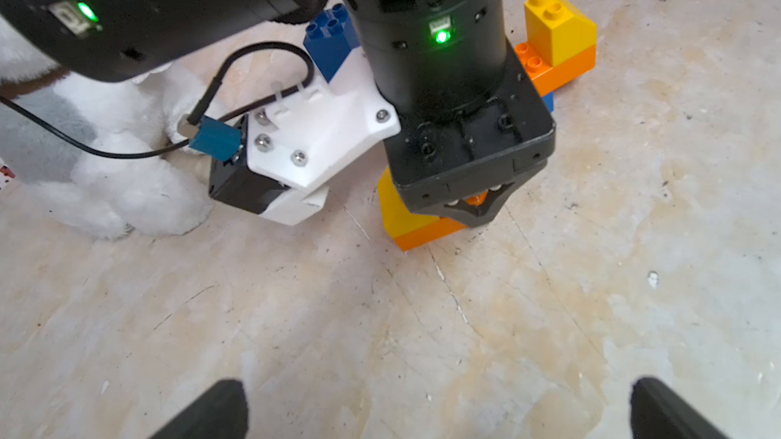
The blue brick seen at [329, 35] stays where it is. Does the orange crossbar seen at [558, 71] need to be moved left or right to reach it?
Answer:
left
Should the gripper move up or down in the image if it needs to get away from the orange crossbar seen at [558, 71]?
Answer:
down
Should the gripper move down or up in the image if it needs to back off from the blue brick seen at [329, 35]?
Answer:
down
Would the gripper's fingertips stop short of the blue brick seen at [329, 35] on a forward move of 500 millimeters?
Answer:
nope
